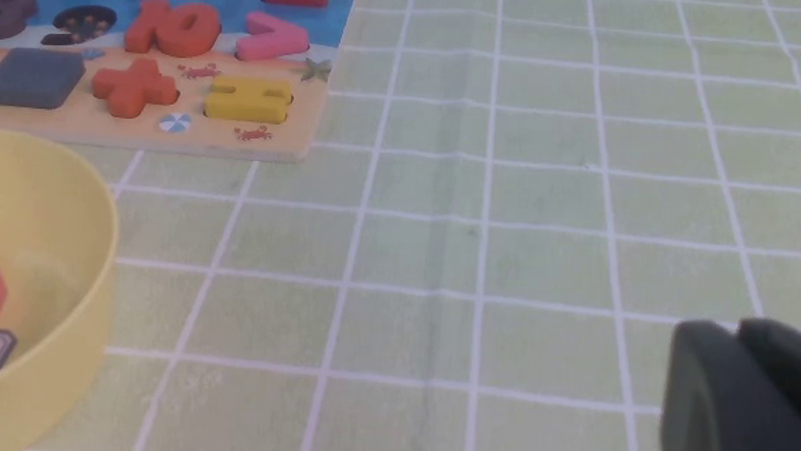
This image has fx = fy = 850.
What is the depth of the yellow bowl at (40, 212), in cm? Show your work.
Physical size: about 9.7 cm
Edge pixels: (40, 139), (40, 436)
Size in the image = 436 - 139 = 297 px
Distance from the camera = focal length * physical size / size in the image = 850 * 9.7 / 297 = 27.8 cm
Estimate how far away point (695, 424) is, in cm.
10.5
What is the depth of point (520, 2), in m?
0.468
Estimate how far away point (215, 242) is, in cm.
31.7
